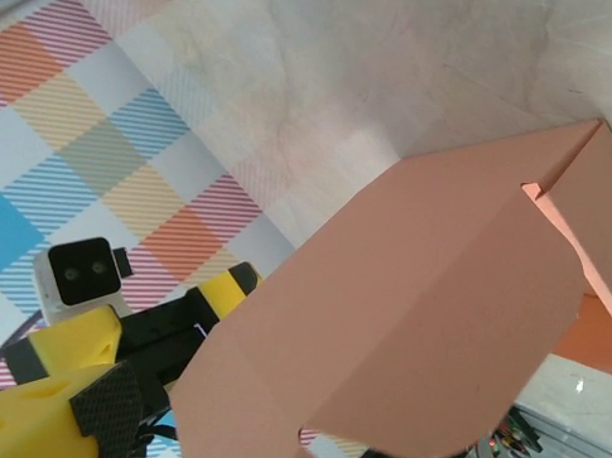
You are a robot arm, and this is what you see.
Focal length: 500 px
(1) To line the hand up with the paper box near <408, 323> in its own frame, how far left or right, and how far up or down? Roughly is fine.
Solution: Right: 1 cm, down: 2 cm.
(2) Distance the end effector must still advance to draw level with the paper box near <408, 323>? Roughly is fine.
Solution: 4 cm.
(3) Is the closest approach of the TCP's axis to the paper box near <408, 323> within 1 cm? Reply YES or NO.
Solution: NO.
